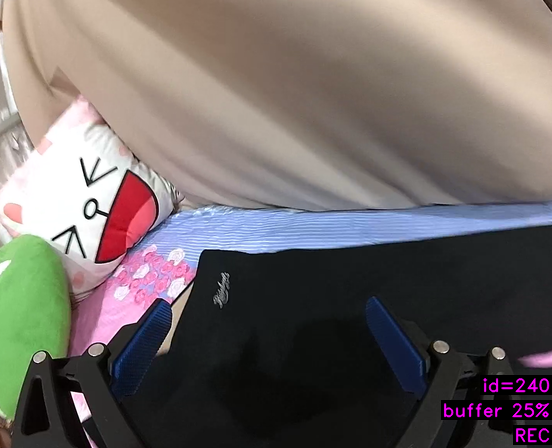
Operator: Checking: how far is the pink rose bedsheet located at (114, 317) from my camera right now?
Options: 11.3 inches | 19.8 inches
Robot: 11.3 inches
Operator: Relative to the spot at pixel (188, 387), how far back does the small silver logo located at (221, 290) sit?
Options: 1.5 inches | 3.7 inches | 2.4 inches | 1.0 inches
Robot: 3.7 inches
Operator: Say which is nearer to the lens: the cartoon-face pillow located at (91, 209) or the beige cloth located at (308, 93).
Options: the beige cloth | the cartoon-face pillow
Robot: the beige cloth
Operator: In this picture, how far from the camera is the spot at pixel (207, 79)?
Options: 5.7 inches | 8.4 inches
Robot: 8.4 inches
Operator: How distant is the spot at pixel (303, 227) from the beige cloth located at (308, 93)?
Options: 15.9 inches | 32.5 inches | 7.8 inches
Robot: 7.8 inches
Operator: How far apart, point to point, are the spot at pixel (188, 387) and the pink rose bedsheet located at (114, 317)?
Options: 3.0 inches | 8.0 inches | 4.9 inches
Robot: 8.0 inches
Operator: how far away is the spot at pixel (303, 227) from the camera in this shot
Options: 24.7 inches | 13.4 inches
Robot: 13.4 inches
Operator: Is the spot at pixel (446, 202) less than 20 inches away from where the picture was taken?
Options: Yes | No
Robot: Yes
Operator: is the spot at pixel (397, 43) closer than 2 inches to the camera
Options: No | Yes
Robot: No
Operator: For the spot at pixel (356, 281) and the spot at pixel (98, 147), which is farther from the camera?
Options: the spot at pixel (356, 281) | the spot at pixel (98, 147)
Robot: the spot at pixel (98, 147)
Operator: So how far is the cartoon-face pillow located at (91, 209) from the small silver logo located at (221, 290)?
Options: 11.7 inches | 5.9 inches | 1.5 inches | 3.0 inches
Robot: 11.7 inches
